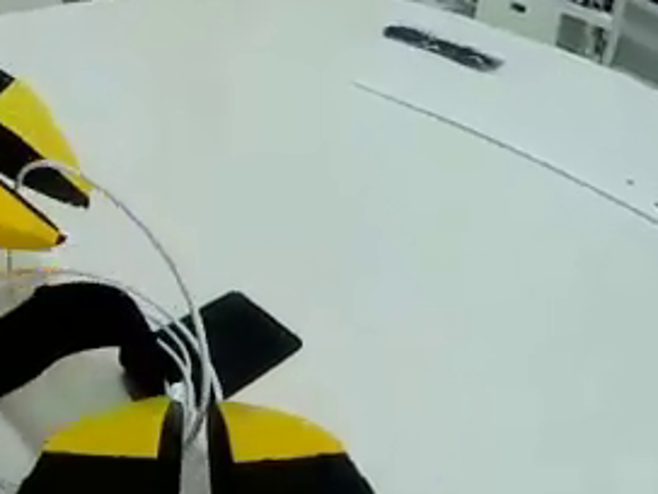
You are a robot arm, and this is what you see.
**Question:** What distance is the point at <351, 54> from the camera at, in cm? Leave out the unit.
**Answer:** 50.3

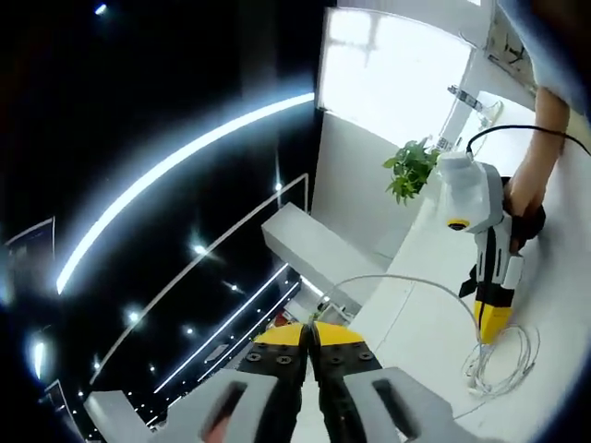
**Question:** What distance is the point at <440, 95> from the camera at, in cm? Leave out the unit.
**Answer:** 125.4

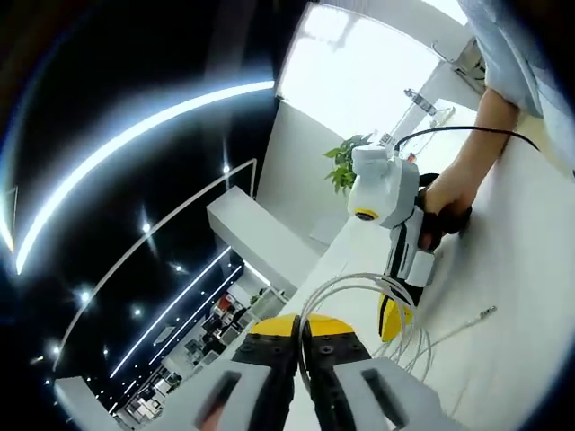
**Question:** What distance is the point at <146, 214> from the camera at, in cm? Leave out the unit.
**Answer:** 209.2

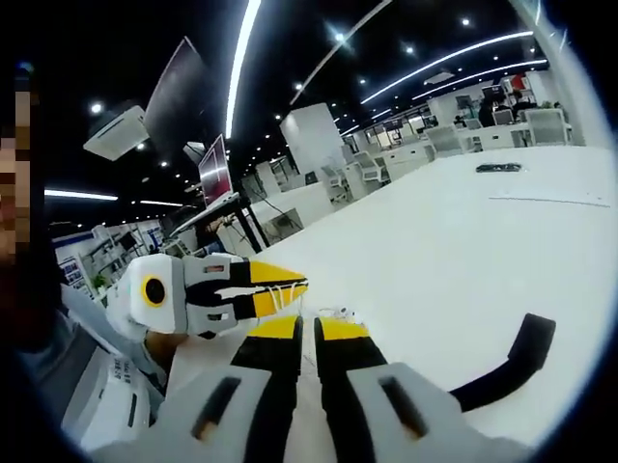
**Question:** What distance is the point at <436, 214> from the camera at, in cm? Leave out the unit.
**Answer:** 31.8

